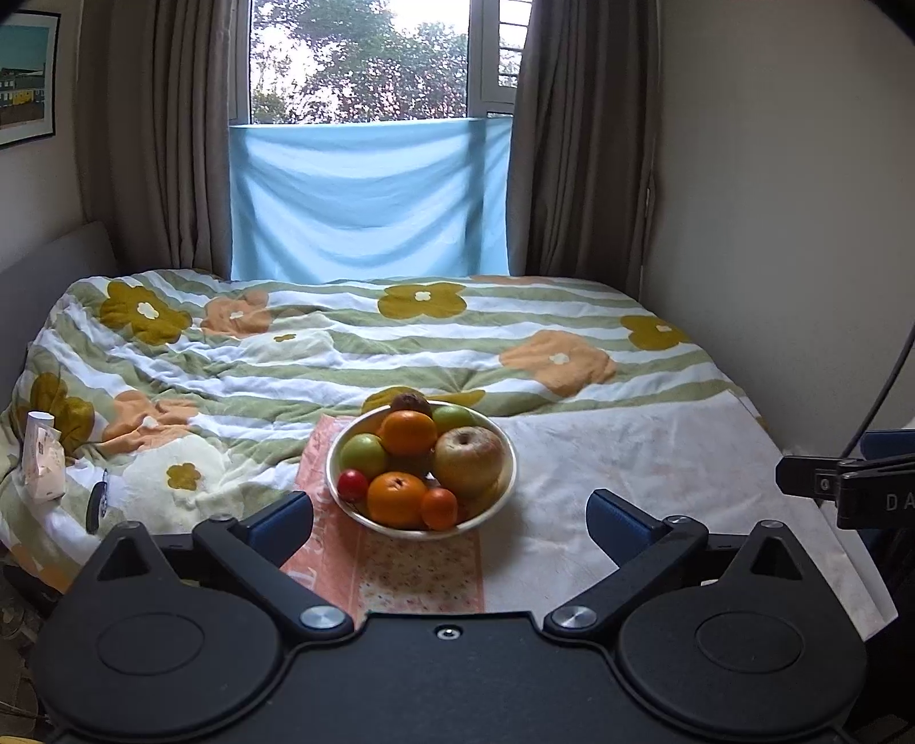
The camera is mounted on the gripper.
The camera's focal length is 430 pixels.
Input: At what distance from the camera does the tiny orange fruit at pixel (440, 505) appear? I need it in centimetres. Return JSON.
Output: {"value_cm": 36.7}
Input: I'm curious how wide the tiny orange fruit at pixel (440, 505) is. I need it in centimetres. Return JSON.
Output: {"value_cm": 3.4}
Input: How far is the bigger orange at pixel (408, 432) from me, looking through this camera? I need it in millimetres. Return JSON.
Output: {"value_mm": 427}
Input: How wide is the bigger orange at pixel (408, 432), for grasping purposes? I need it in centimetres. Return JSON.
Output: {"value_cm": 6.1}
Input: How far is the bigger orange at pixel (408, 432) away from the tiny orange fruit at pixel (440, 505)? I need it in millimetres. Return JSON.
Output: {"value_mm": 90}
